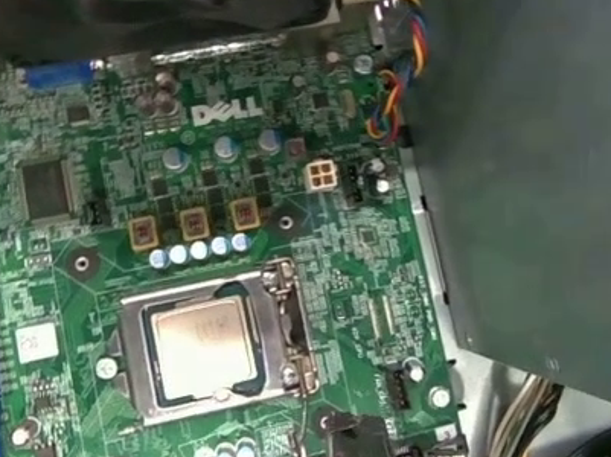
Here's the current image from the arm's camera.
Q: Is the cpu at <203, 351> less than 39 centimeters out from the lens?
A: yes
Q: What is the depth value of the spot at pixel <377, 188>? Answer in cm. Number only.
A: 22.4
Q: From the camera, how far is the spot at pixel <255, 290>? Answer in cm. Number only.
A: 22.4
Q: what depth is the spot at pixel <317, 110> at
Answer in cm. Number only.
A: 23.5
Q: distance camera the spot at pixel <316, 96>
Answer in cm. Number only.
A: 23.5
